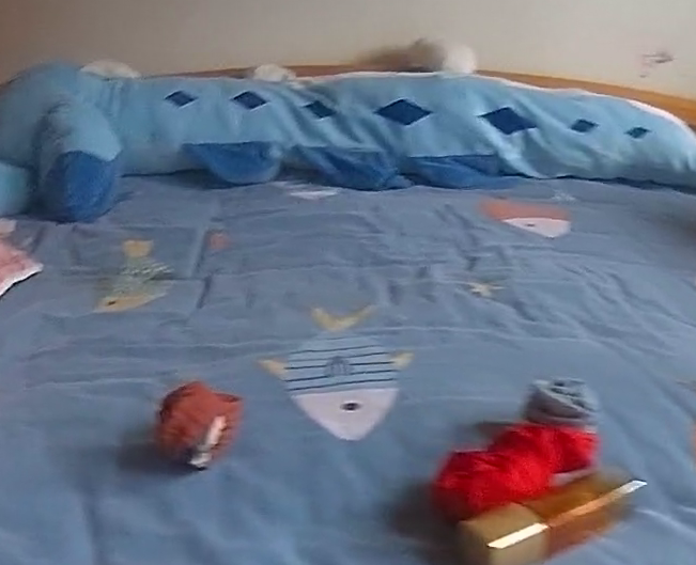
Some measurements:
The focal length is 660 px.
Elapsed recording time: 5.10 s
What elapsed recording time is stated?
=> The stated elapsed recording time is 5.10 s.
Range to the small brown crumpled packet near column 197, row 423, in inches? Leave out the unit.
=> 15.1
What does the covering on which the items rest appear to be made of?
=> Woven fabric
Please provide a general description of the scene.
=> The photo shows a blue bedspread decorated with fish and a starfish, with a long light-blue plush toy bearing dark blue diamonds lying along the far edge. In the foreground are a reddish-brown crumpled item, a bright red bundle, a grey bundle and a shiny gold-coloured object. A pale wall is visible in the background.
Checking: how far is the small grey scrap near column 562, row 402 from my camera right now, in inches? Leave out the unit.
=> 15.5
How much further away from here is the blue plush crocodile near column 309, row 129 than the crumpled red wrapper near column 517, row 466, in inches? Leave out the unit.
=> 28.4
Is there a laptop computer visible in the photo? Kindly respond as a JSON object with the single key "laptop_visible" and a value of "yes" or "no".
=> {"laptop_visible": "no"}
